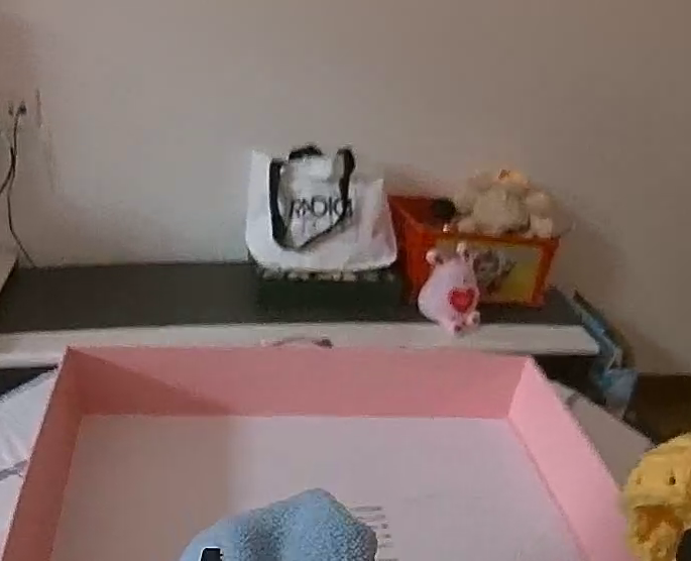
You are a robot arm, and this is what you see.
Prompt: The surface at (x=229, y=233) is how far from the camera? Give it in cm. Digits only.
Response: 147.9

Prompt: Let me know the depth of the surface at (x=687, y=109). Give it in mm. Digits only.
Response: 1605

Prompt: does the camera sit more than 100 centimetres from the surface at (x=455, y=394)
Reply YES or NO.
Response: NO

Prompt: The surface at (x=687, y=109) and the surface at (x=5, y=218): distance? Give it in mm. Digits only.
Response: 1800

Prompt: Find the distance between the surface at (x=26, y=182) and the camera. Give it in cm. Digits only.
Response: 128.9

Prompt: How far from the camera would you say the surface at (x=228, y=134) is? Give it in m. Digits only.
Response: 1.375

